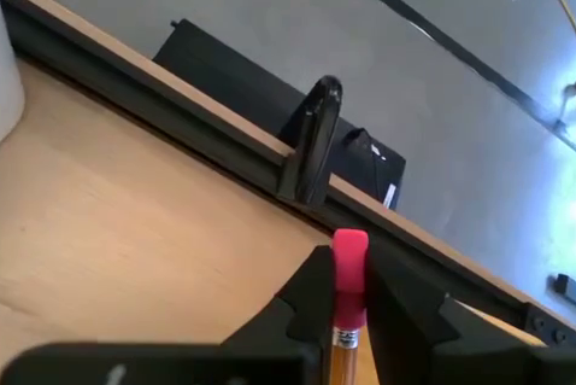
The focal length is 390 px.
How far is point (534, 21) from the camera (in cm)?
186.7
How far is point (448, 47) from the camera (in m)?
1.589
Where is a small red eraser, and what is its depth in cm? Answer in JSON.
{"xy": [351, 239], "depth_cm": 10.3}
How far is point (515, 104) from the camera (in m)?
1.659
